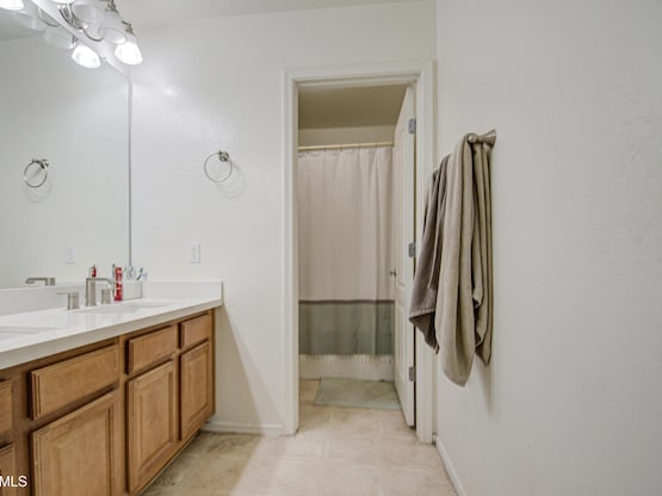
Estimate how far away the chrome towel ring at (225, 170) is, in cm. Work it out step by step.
Endpoints: (218, 150), (218, 184)
Actual span ≈ 21.0 cm
Apparent span = 184 - 150 = 34 px
Focal length ≈ 290 px
Depth = focal length × actual span / apparent span = 290 × 21.0 / 34 = 179.1 cm
